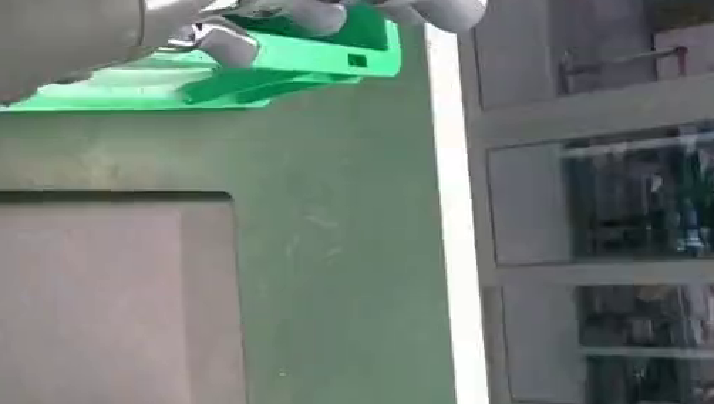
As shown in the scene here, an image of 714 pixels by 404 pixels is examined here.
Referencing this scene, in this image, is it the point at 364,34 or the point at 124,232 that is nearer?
the point at 124,232

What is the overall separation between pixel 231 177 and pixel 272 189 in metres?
0.044

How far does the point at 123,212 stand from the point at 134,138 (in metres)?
0.059

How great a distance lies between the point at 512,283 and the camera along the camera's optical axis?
2548 mm

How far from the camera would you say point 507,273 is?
2.545 m

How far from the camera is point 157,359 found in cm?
30.9

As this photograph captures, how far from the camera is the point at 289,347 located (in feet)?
1.402

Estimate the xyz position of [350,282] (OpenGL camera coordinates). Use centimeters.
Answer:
(-0.6, -6.8, -51.7)

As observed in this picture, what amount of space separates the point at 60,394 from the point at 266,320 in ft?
0.535

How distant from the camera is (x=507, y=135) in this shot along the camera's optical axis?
2504 millimetres

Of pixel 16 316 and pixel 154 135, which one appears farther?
pixel 154 135

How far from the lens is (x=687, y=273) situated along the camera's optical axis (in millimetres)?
2239

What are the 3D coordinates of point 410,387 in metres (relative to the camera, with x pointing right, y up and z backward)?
(0.051, -0.180, -0.598)

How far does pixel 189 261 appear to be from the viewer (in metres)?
0.336

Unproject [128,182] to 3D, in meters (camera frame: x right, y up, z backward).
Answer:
(-0.127, 0.011, -0.333)

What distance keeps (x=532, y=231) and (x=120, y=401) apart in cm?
252.6

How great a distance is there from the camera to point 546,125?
7.950ft

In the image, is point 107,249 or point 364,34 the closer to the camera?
point 107,249

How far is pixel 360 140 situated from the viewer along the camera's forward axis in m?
0.559

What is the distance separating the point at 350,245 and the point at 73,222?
0.283 m

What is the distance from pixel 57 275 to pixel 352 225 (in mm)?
299
